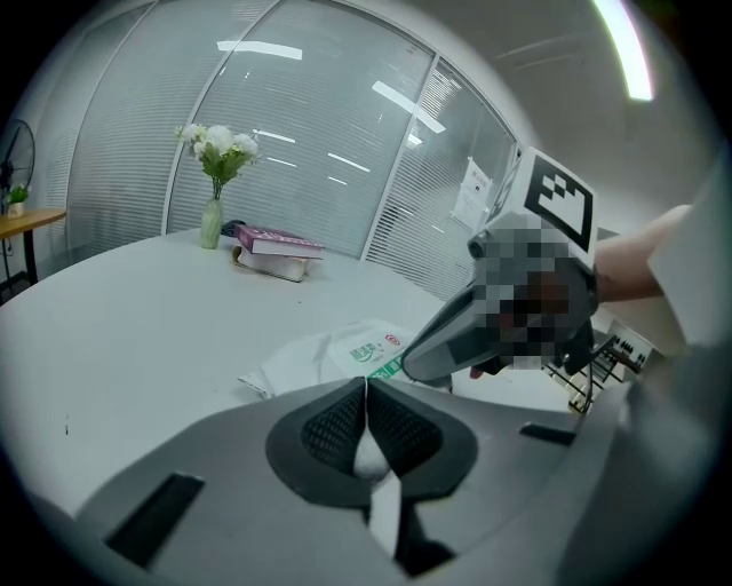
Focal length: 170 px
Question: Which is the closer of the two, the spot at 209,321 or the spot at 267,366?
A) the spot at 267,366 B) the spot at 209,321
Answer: A

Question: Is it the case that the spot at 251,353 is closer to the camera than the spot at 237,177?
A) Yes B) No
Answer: A

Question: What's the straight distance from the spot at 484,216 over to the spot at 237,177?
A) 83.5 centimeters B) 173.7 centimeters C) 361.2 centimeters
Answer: B

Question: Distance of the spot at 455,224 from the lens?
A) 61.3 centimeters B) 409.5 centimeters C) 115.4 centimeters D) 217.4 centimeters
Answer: C

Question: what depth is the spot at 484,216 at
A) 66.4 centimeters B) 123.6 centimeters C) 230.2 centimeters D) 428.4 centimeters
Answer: B

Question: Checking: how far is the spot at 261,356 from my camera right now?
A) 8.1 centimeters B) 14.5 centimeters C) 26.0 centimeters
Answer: B

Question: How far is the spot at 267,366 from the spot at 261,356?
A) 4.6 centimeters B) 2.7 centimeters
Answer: A

